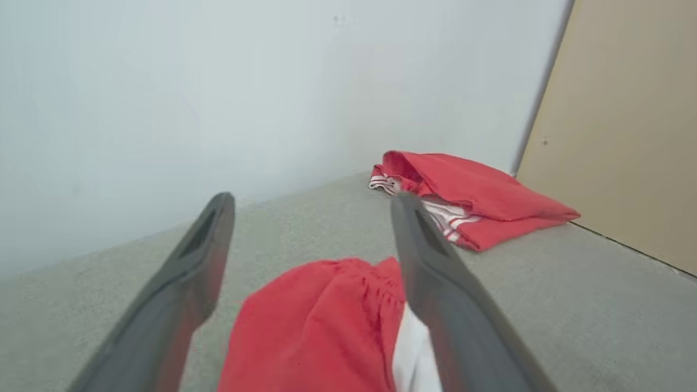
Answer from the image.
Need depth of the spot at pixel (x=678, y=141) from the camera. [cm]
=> 90.4
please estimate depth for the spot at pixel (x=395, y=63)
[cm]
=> 73.6
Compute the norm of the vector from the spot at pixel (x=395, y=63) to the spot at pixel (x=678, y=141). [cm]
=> 66.5
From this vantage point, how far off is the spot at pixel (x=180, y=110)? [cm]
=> 48.3
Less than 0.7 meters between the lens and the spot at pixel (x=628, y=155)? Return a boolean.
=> false
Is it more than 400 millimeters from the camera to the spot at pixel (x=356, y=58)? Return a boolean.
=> true
